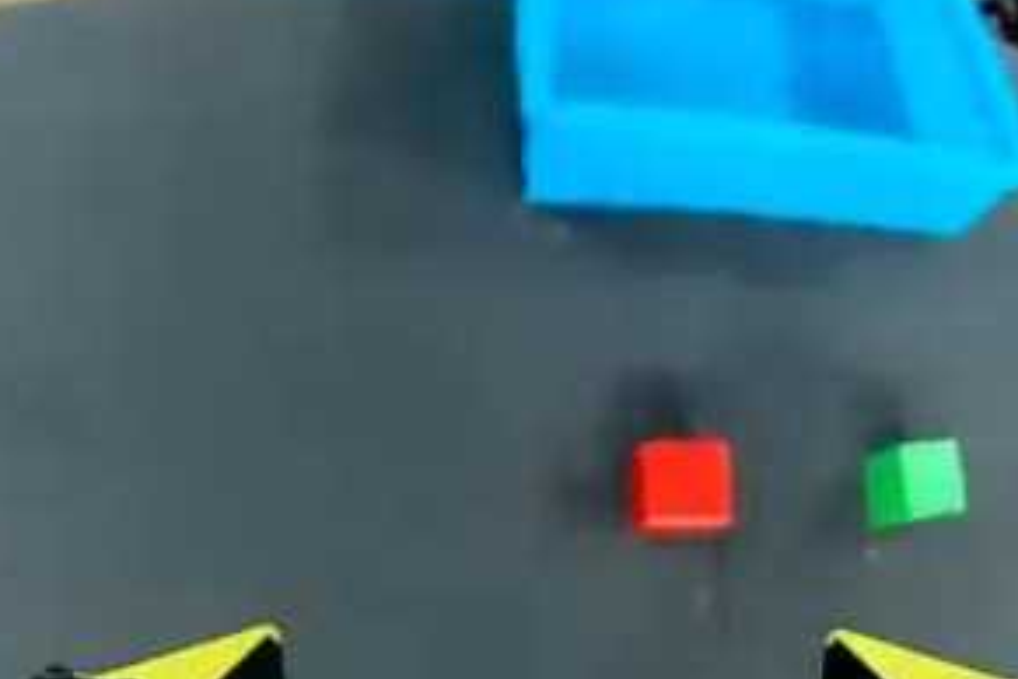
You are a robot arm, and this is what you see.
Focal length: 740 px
Operator: The red cube: how wide? No need to be exact.
Robot: Close to 4 centimeters.
Operator: Estimate the distance that separates the red cube @ (680, 484) and the blue box @ (764, 92). No need to be exact.
Robot: The distance is about 21 centimeters.
Operator: What depth does the camera see the blue box at? No need to be exact.
Robot: About 35 centimeters from the camera.
